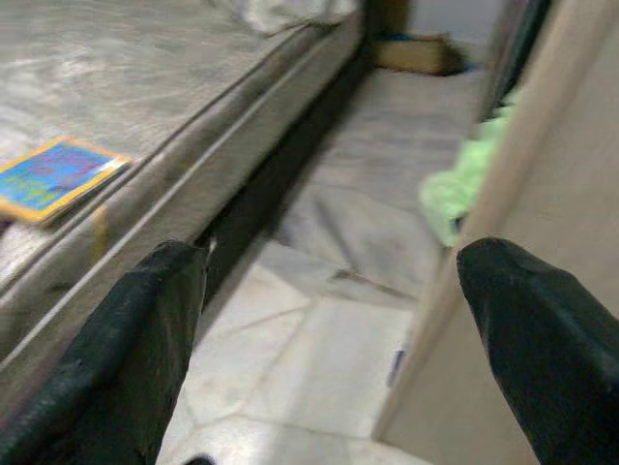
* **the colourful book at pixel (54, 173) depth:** 57 cm
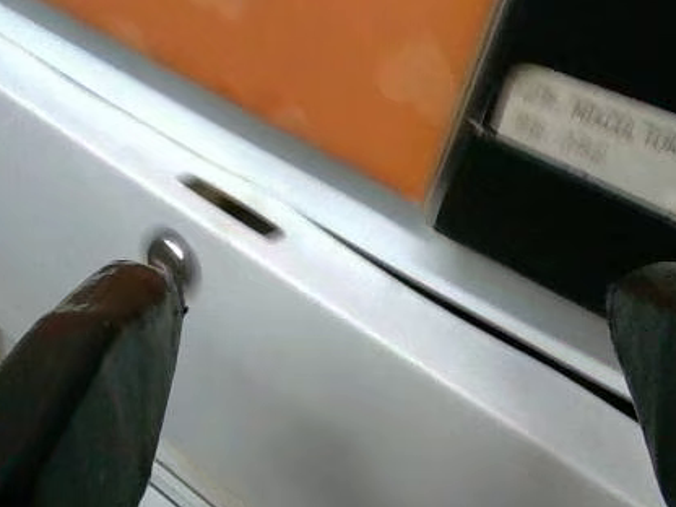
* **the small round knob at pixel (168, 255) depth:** 20 cm
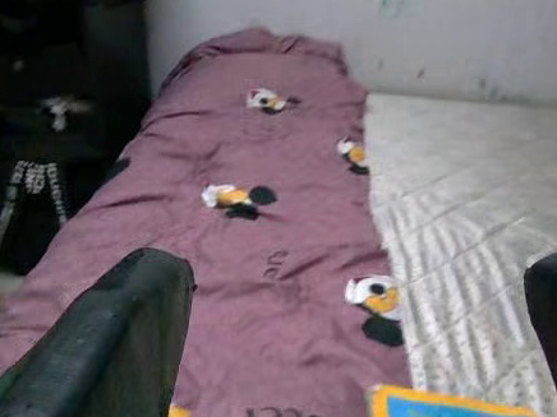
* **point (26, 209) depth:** 123 cm
